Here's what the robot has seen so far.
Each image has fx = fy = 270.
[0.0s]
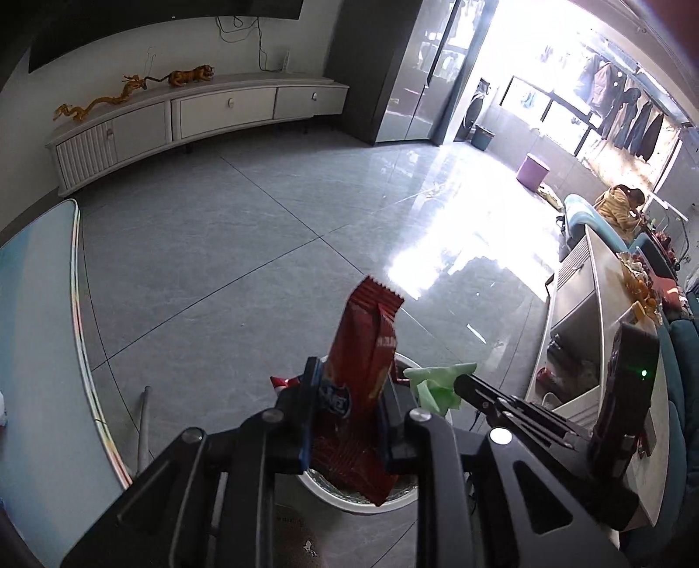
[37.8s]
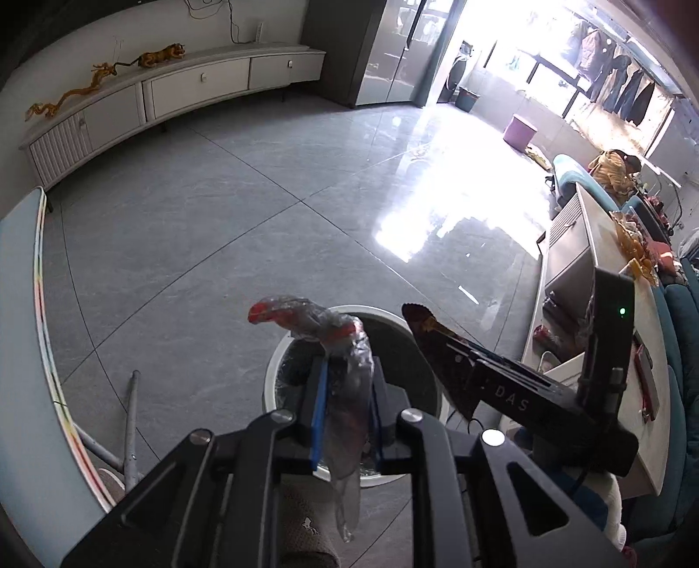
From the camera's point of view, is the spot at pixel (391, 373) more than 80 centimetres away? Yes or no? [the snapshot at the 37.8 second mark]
No.

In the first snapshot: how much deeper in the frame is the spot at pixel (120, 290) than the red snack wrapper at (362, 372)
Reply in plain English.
The extra depth of the spot at pixel (120, 290) over the red snack wrapper at (362, 372) is 52.7 centimetres.

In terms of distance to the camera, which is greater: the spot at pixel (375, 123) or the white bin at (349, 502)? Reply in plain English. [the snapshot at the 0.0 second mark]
Of the spot at pixel (375, 123) and the white bin at (349, 502), the camera is farther from the spot at pixel (375, 123).

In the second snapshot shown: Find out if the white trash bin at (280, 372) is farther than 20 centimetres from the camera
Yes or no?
Yes.

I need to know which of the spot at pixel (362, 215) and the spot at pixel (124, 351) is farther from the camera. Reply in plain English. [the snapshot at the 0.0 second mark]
Comparing the spot at pixel (362, 215) with the spot at pixel (124, 351), the object at greater depth is the spot at pixel (362, 215).

